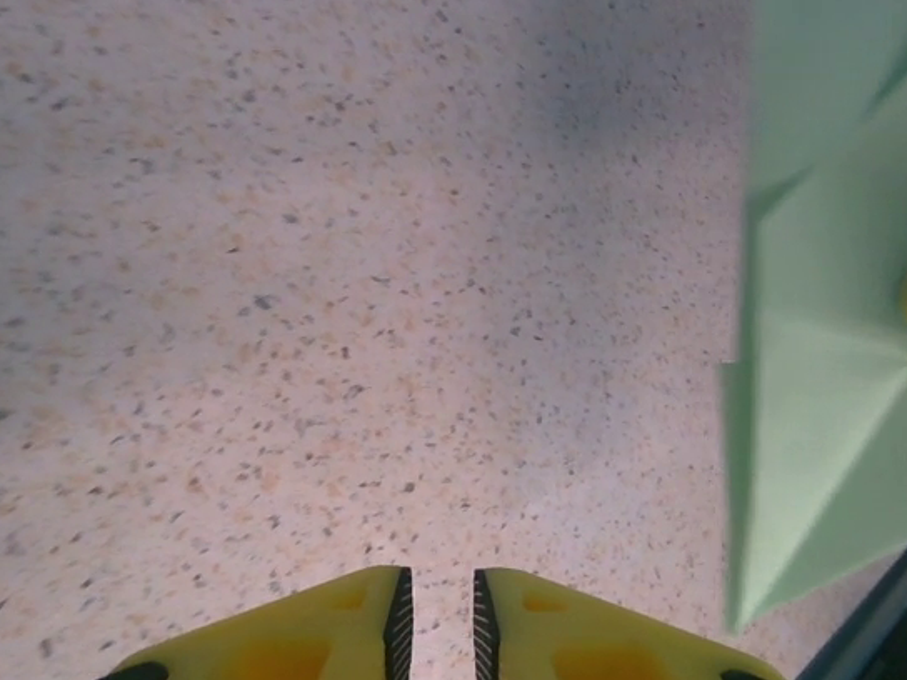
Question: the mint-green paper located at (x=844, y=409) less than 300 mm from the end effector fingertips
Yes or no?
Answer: Yes.

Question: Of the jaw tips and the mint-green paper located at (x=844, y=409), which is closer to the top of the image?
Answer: The mint-green paper located at (x=844, y=409).

